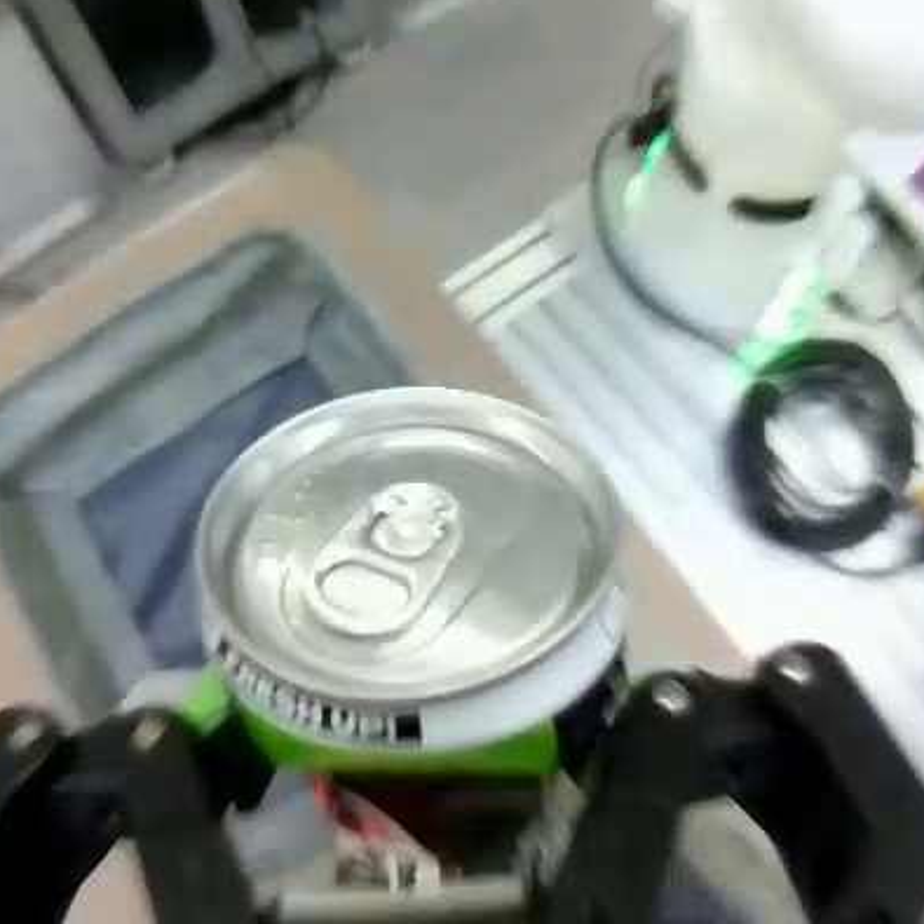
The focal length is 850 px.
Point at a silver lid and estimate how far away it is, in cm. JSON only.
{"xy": [406, 542], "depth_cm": 11.2}
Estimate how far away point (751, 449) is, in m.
0.537
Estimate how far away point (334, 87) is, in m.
1.738
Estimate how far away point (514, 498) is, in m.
0.115
